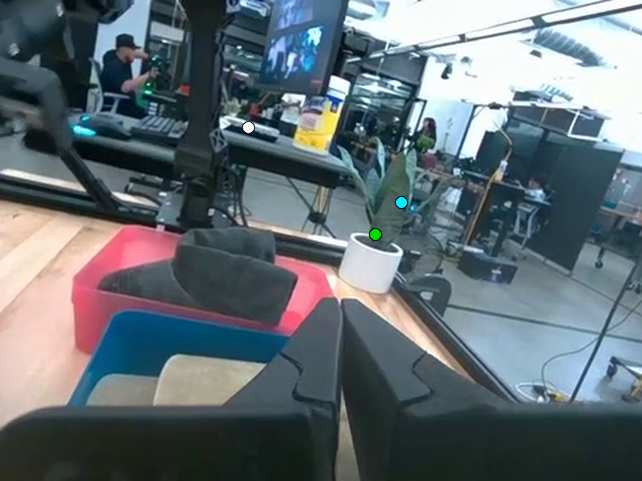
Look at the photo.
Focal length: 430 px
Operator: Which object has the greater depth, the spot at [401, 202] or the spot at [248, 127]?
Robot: The spot at [248, 127].
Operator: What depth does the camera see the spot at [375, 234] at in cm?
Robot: 72.7 cm.
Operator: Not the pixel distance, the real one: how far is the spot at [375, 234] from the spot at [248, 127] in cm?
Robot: 61.8 cm.
